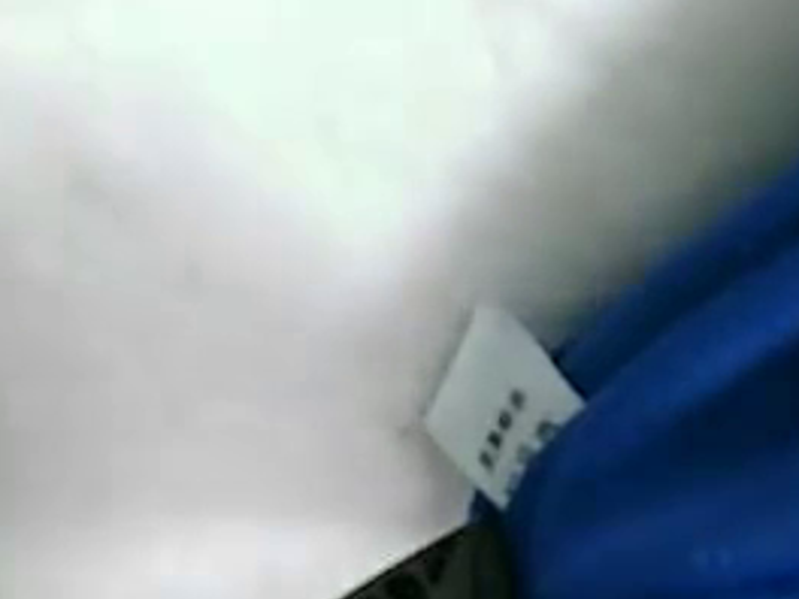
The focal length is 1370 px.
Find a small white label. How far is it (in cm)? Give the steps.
Location: (500, 412)
Edges: (446, 367), (547, 444)
Apparent span = sqrt((547 - 446)**2 + (444 - 367)**2) = 127 px
Actual span ~ 1.1 cm
Depth = focal length * actual span / apparent span = 1370 * 1.1 / 127 = 11.9 cm
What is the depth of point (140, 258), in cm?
11.3
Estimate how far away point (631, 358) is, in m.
0.115
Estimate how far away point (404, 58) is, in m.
0.108
